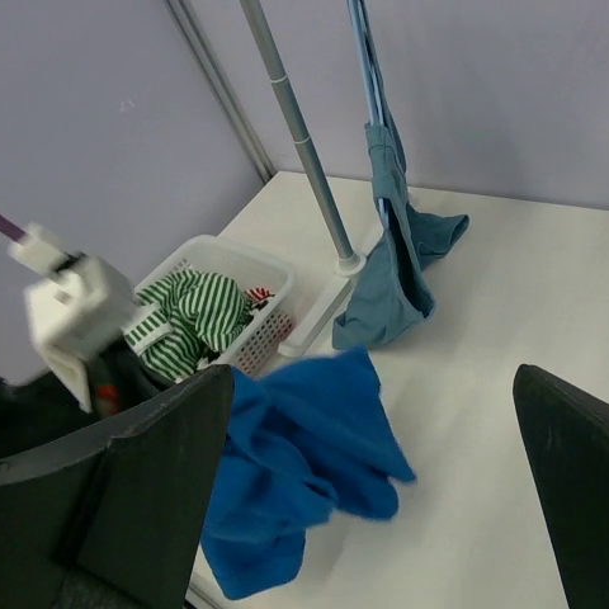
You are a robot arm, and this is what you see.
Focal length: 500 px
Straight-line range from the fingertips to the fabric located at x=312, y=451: 28 centimeters.
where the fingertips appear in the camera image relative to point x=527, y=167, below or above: Below.
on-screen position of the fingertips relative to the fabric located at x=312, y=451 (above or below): Above.
